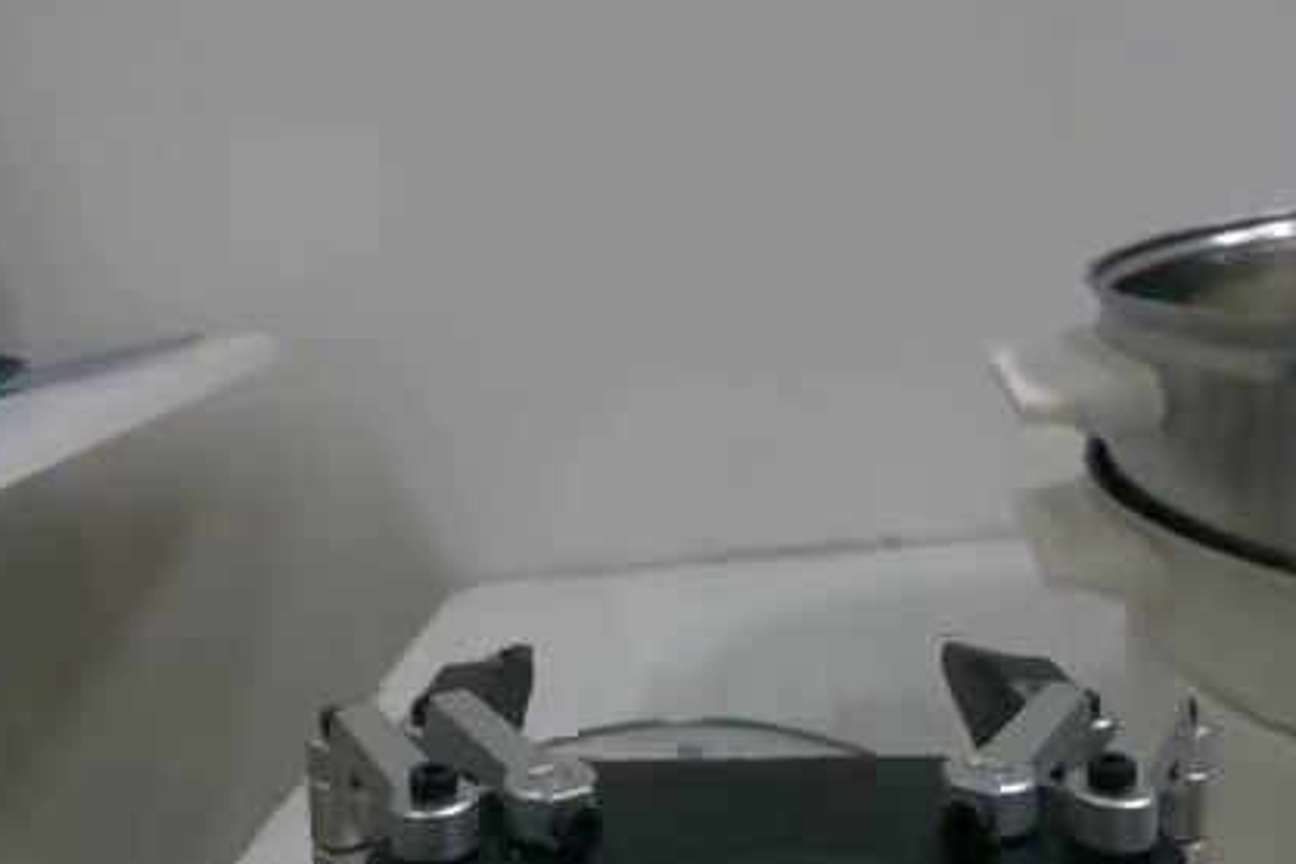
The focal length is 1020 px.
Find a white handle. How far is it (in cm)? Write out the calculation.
Pixel: (1073, 383)
Endpoints: (1002, 380), (1157, 380)
Apparent size = 1157 - 1002 = 155 px
Physical size: about 5.0 cm
Depth = focal length * physical size / apparent size = 1020 * 5.0 / 155 = 32.9 cm
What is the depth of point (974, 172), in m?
0.644
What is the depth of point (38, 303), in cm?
74.0
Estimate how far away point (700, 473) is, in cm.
71.9
